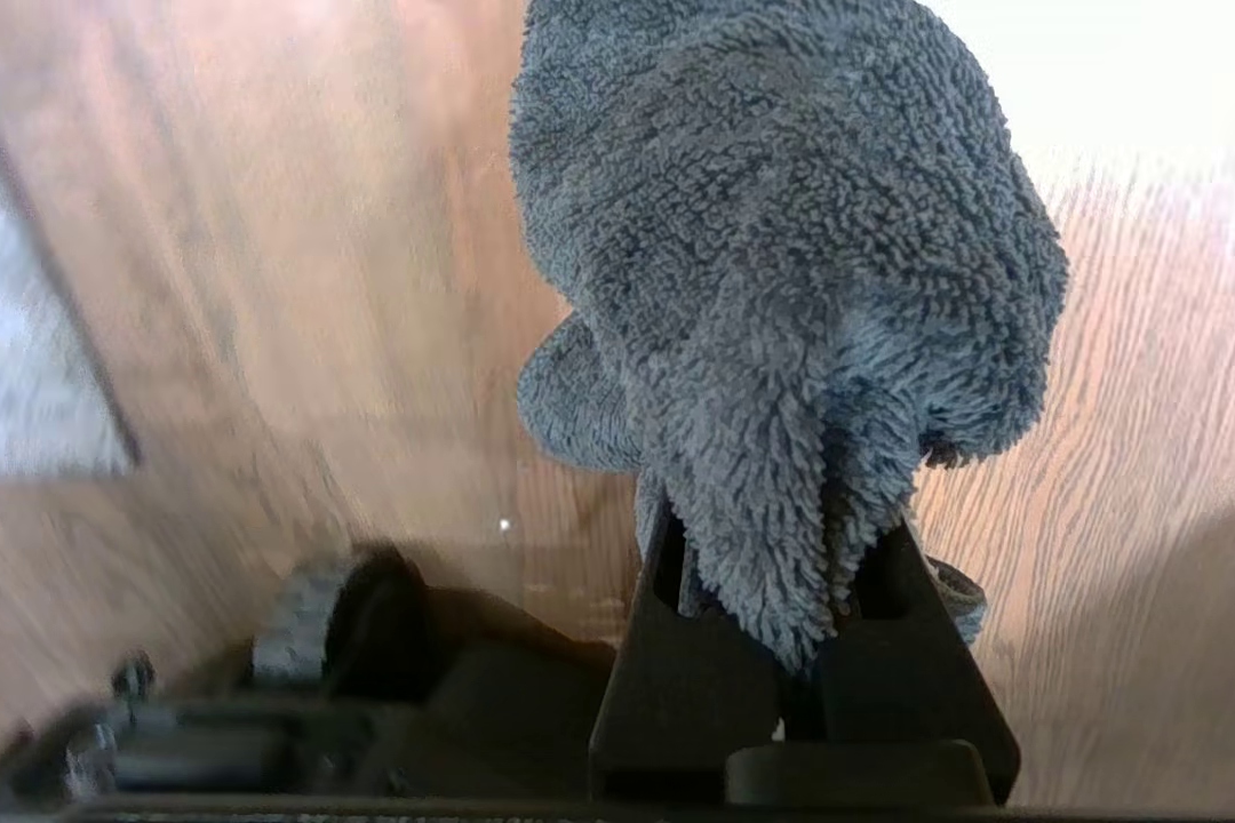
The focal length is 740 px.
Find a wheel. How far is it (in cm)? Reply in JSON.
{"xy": [341, 644], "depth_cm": 49.9}
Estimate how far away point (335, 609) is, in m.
0.498
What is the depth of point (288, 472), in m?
0.564
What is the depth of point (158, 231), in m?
0.474
